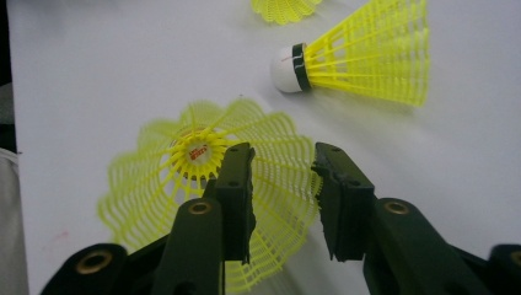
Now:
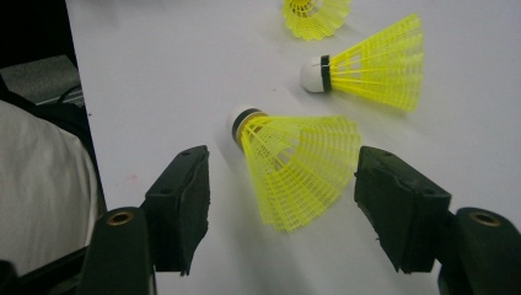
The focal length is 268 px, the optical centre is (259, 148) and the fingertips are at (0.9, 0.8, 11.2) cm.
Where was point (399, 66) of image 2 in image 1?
[396, 50]
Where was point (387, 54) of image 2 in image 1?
[377, 35]
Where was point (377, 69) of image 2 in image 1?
[366, 57]
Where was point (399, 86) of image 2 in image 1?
[399, 77]
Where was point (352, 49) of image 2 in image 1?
[331, 32]
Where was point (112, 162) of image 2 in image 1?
[40, 215]
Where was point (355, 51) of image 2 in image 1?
[336, 34]
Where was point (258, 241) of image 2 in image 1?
out of view
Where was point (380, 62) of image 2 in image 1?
[369, 46]
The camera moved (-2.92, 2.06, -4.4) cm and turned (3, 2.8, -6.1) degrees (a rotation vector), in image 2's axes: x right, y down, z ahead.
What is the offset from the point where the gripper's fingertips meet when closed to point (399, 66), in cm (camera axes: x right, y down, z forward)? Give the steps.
Same point in image 1: (396, 50)
Lens distortion: small
Without the rotation = (396, 50) rotated by (-3, -2.8, 6.1) degrees = (386, 81)
Disparity in y = 81 - 66 = 15 px
Pixels from centre = 81 - 148 = -67 px
Depth = (focal length * move down - pixels from centre * move ahead) / disparity = (268 * 2.06 - (-67) * (-4.4)) / 15 = (552.08 - 294.8) / 15 = 257.28 / 15 = 17.2 cm
Right of the camera: about 9.2 cm
Down from the camera: about -5.3 cm
From the fingertips = (right, down, depth) - fingertips = (9.2, -5.3, 17.2) - (0.9, 0.8, 11.2) = (8.3, -6.1, 6.0) cm
Between the fingers? no
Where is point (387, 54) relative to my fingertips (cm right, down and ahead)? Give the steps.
Same point in image 1: (377, 35)
Lens distortion: small
Without the rotation = (377, 35) rotated by (-3, -2.8, 6.1) degrees = (370, 65)
Disparity in x = 370 - 387 = -17 px
Pixels from centre = 370 - 259 = 111 px
Depth = (focal length * move right - pixels from centre * move ahead) / disparity = (268 * (-2.92) - 111 * (-4.4)) / (-17) = (-782.56 - (-488.4)) / (-17) = -294.16 / (-17) = 17.3 cm
Right of the camera = (x - centre x) * depth / focal length = (387 - 259) * 17.3 / 268 = 8.3 cm
Down from the camera = (y - centre y) * depth / focal length = (54 - 148) * 17.3 / 268 = -6.1 cm
From the fingertips = (right, down, depth) - fingertips = (8.3, -6.1, 17.3) - (0.9, 0.8, 11.2) = (7.4, -6.9, 6.1) cm
Between the fingers? no
